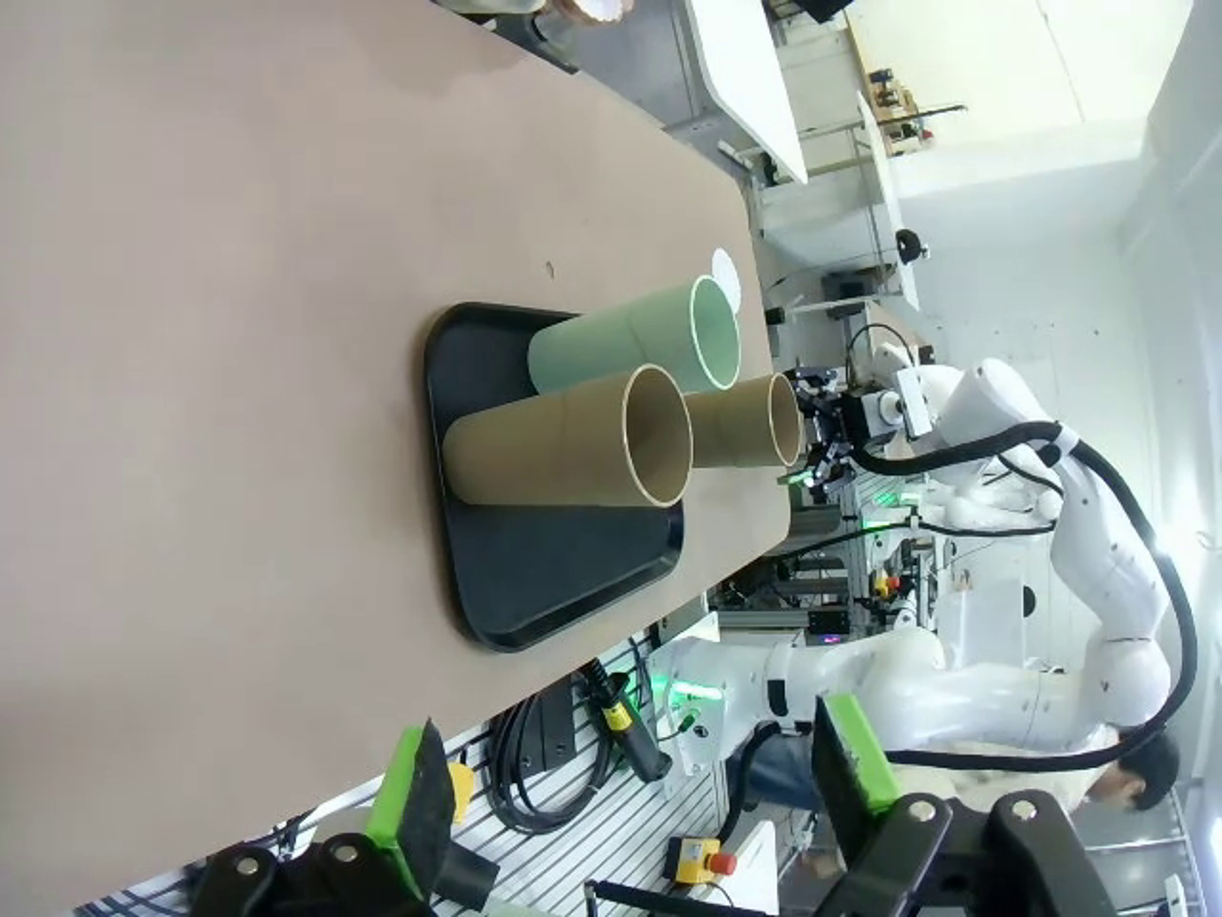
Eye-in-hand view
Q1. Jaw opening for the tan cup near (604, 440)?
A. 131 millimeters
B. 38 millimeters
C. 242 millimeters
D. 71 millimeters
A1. D

